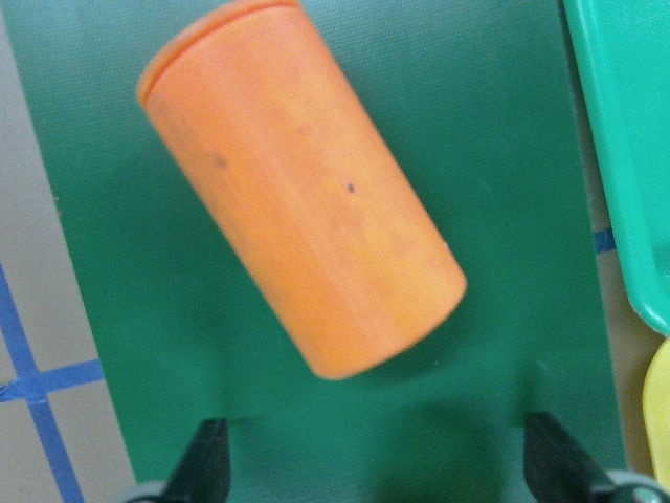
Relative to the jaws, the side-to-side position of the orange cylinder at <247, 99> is 3.0cm to the left.
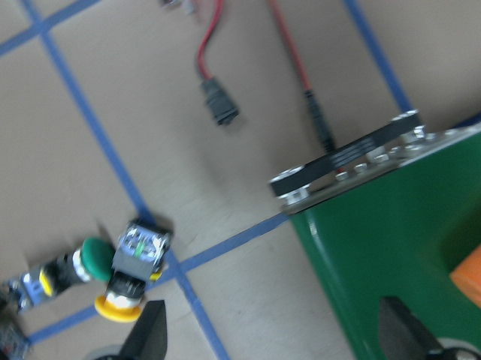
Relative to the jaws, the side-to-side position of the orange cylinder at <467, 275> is 14.1cm to the right.
